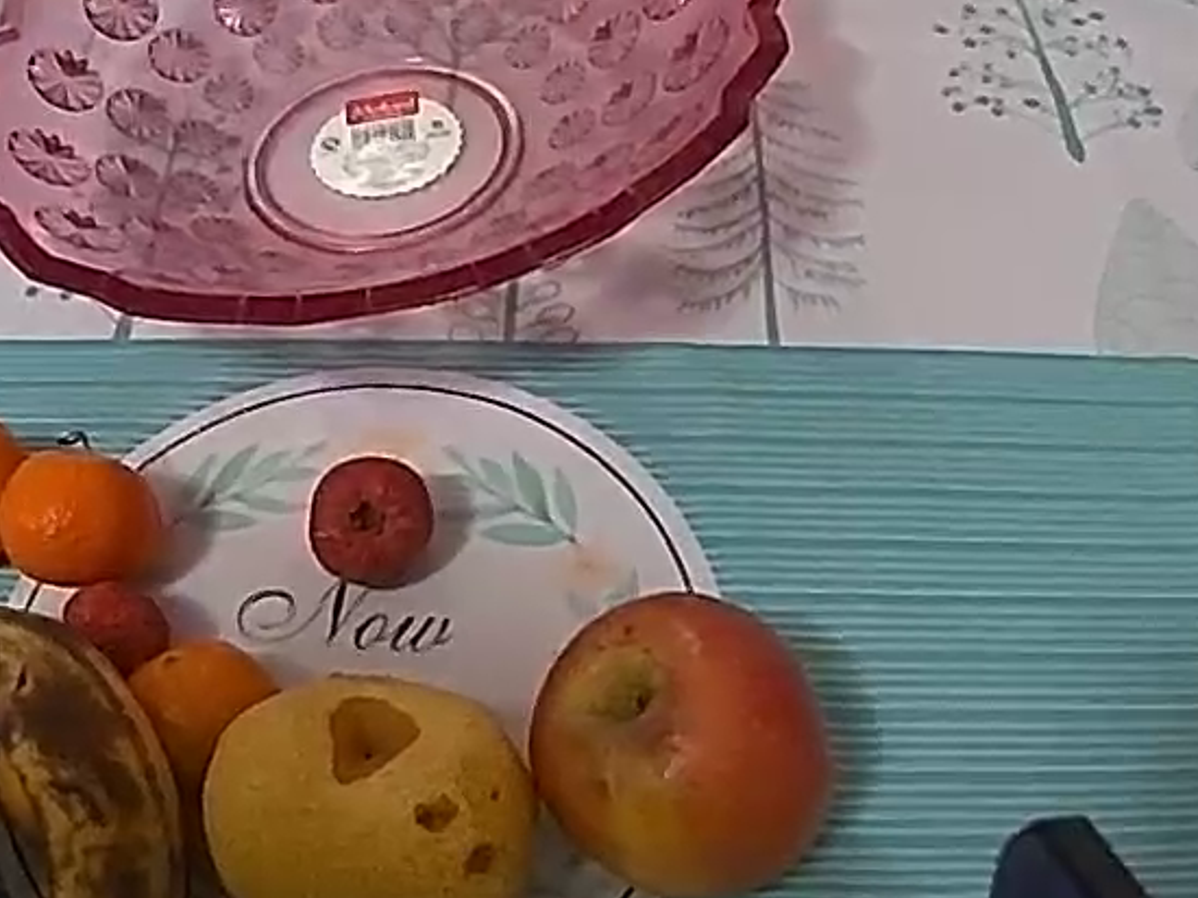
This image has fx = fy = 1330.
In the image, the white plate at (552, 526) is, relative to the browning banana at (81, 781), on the right.
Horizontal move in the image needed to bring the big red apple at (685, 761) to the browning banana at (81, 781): left.
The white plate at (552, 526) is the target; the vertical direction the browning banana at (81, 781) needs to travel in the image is up.
